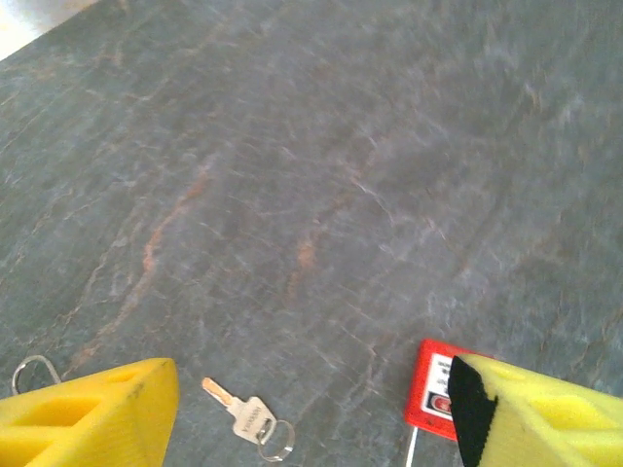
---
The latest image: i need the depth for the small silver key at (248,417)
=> 8.8 inches.
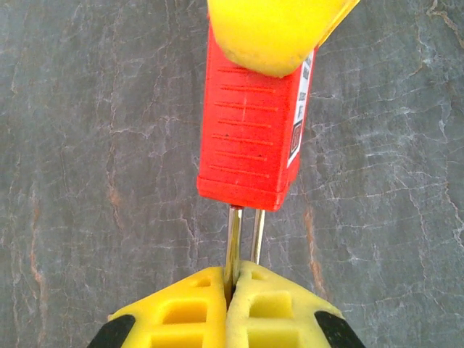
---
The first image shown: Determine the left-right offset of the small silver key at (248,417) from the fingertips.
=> Left: 1.4 inches.
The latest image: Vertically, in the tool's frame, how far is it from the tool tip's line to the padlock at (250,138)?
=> Up: 2.1 inches.
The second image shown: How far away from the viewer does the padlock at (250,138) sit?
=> 2.4 inches.
